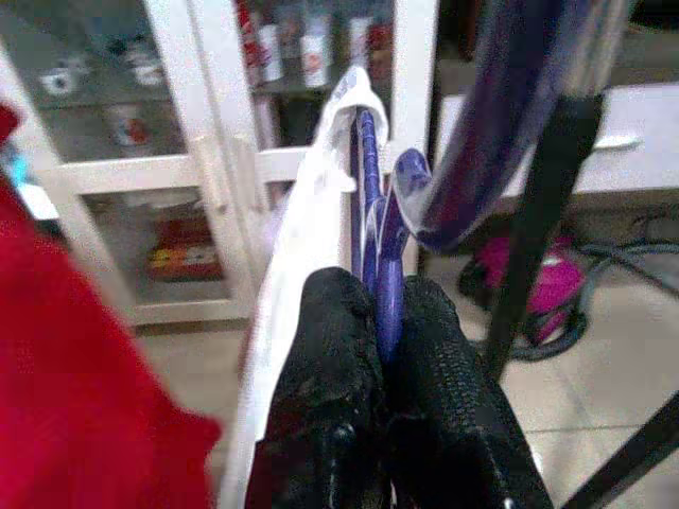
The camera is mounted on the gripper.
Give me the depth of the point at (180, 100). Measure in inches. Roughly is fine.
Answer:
The camera is separated from the point at (180, 100) by 27 inches.
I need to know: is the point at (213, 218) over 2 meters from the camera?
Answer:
no
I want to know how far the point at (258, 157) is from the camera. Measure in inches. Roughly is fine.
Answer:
In this image, the depth of the point at (258, 157) is roughly 29 inches.
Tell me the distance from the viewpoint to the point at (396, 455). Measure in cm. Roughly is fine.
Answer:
The point at (396, 455) has a depth from the camera of 6 centimeters.
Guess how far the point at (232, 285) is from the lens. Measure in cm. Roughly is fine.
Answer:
The z-distance from the camera to the point at (232, 285) is 93 centimeters.
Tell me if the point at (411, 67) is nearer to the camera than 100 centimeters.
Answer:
yes
